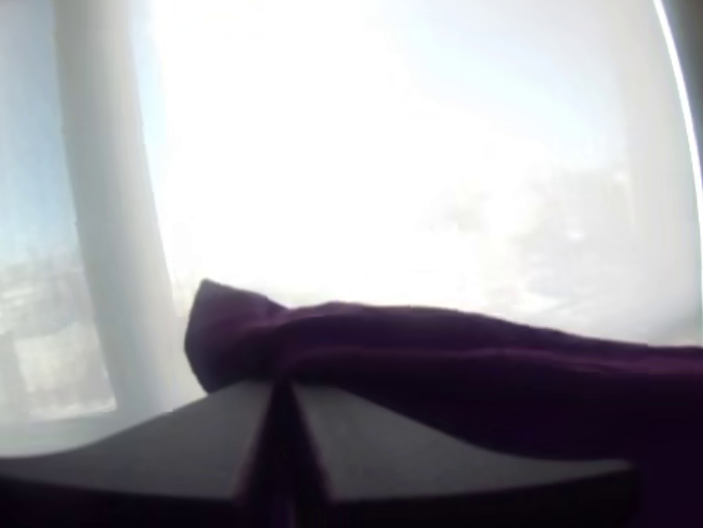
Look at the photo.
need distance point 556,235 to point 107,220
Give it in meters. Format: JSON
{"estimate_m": 0.849}

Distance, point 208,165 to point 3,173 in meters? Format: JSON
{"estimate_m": 0.370}

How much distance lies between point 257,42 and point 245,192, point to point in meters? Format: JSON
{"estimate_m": 0.269}

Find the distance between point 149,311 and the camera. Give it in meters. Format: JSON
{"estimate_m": 0.807}

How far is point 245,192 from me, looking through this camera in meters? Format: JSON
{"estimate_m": 0.836}

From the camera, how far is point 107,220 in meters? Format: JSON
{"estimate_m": 0.782}

